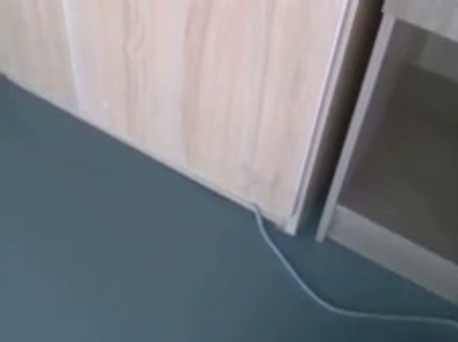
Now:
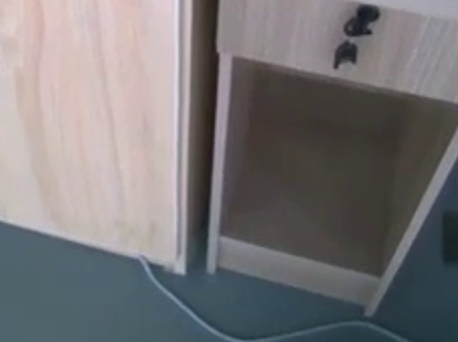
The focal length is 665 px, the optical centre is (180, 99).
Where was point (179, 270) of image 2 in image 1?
[289, 230]
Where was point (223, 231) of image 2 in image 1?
[341, 200]
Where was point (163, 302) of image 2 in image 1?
[268, 256]
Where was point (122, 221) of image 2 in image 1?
[250, 167]
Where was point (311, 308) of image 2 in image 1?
[410, 298]
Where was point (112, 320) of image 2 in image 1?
[218, 259]
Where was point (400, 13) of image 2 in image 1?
out of view
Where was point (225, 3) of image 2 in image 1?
out of view
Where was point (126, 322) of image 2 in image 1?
[231, 264]
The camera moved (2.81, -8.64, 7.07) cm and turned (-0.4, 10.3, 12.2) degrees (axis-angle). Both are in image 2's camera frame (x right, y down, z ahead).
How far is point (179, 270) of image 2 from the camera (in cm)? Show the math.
Same point in image 1: (289, 230)
Lens distortion: small
Without the rotation = (289, 230) rotated by (0.4, -10.3, -12.2) degrees = (194, 210)
Parallax in y = 210 − 270 = -60 px
Pixels from centre = 210 − 99 = 111 px
Depth = (focal length × move down − pixels from centre × move ahead) / parallax = (665 × (-8.64) − 111 × 7.07) / (-60) = (-5745.6 − 784.77) / (-60) = -6530.37 / (-60) = 108.8 cm
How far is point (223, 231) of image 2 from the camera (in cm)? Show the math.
Same point in image 1: (341, 200)
Lens distortion: small
Without the rotation = (341, 200) rotated by (0.4, -10.3, -12.2) degrees = (236, 170)
Parallax in y = 170 − 231 = -61 px
Pixels from centre = 170 − 99 = 71 px
Depth = (focal length × move down − pixels from centre × move ahead) / parallax = (665 × (-8.64) − 71 × 7.07) / (-61) = (-5745.6 − 501.97) / (-61) = -6247.57 / (-61) = 102.4 cm
